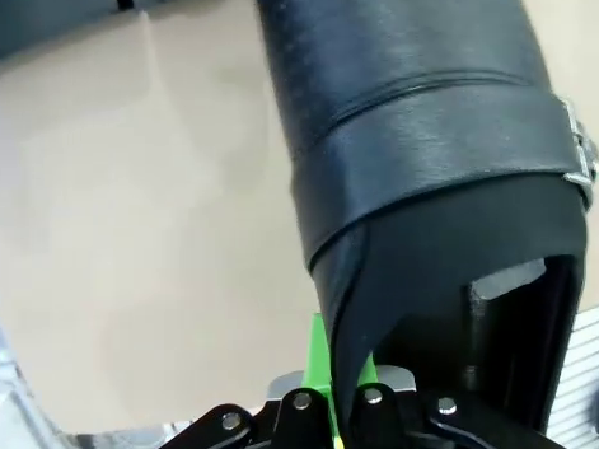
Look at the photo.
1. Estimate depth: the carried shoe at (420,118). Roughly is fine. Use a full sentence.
The z-distance from the camera to the carried shoe at (420,118) is 82mm.
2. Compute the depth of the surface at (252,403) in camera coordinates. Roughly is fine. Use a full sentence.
Relative to the camera, the surface at (252,403) sits at a depth of 455mm.
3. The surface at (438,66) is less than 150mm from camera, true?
Yes.
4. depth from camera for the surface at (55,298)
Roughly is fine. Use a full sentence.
The distance between the lens and the surface at (55,298) is 419mm.
